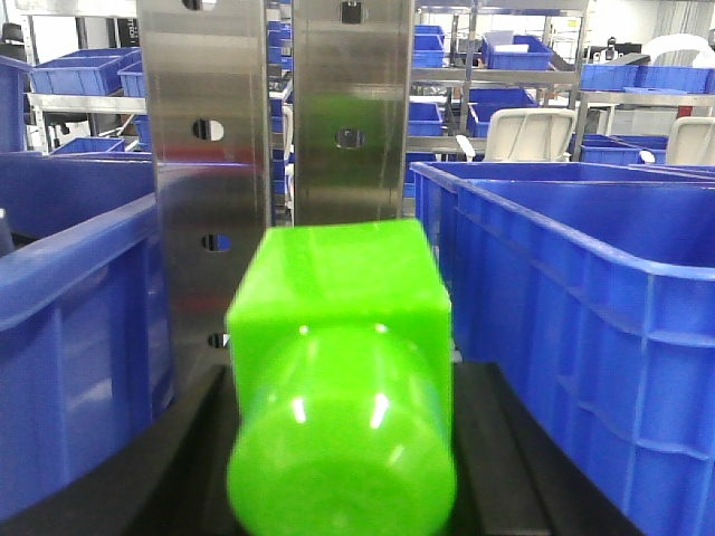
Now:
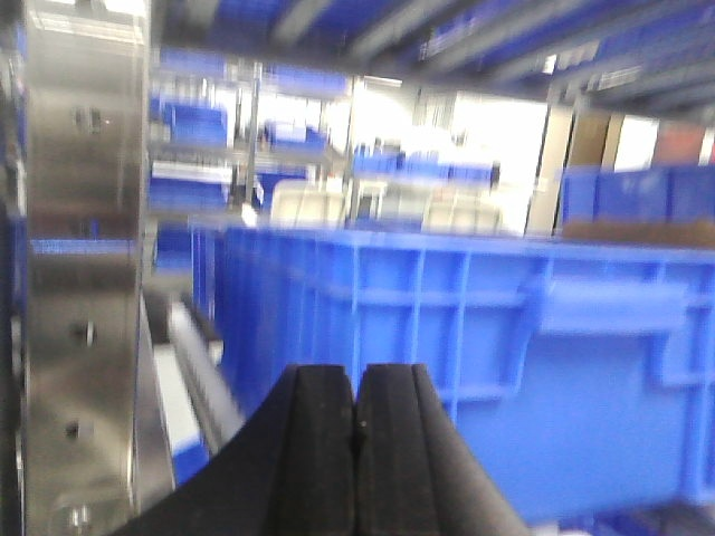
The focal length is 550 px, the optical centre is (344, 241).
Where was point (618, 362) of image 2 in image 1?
out of view
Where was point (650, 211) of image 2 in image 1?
out of view
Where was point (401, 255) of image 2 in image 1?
[710, 287]
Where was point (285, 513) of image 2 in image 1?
on the gripper
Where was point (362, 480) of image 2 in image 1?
on the gripper
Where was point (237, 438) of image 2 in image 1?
on the gripper
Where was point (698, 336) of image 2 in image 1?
out of view
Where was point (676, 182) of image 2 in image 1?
out of view
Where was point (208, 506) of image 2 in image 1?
on the gripper
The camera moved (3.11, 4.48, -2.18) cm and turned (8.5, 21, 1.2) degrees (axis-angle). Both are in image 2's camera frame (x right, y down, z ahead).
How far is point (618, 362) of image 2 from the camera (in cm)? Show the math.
Same point in image 1: out of view, so can't triangulate
Estimated depth ≈ 32.9 cm
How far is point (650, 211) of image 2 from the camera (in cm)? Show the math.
Same point in image 1: out of view, so can't triangulate
Estimated depth ≈ 103.8 cm
